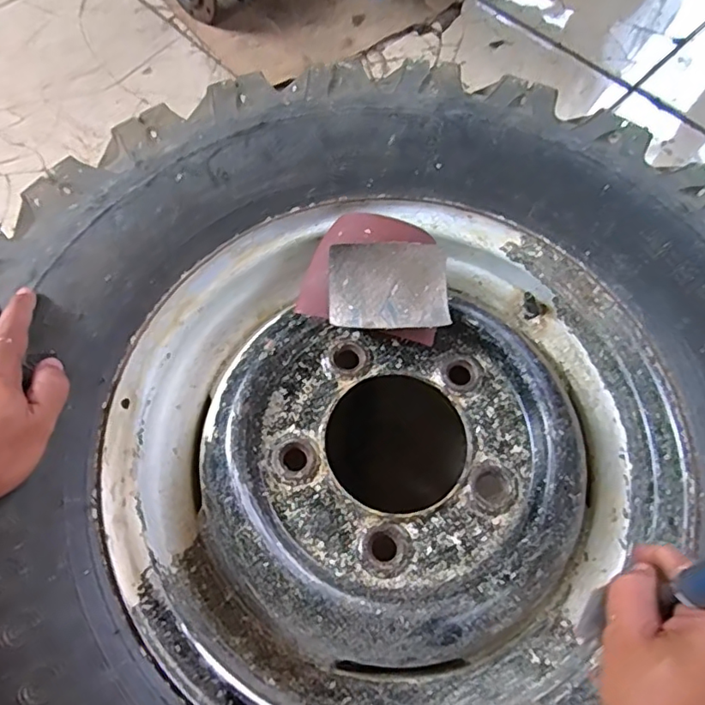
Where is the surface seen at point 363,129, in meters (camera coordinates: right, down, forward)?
(0.010, -0.206, 0.514)

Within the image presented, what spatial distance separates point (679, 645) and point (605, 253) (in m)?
0.321

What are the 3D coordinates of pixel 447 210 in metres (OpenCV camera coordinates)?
(0.088, -0.132, 0.518)

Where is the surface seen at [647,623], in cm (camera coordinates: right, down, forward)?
(15.4, 14.1, 29.0)

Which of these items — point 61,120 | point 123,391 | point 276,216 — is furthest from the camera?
point 61,120

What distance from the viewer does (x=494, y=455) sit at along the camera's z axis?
448mm

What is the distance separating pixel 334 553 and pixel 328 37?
2.597 ft

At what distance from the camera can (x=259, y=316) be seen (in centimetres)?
51.8

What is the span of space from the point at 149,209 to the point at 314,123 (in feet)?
0.559

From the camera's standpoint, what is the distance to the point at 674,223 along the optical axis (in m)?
0.477

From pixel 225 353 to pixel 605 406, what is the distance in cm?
33.9

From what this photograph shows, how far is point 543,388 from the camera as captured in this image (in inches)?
17.90

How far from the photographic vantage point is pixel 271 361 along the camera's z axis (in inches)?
18.18

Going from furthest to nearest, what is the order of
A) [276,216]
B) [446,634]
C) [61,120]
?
1. [61,120]
2. [276,216]
3. [446,634]

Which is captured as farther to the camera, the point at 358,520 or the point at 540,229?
the point at 540,229

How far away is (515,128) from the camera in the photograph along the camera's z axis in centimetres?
51.3

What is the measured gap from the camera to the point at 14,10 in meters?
0.875

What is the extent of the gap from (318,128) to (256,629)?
427 millimetres

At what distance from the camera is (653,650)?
271mm

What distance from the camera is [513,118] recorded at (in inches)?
20.50

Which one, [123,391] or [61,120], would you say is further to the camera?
[61,120]

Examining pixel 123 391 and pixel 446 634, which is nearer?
pixel 446 634

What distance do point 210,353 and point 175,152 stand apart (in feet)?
0.591
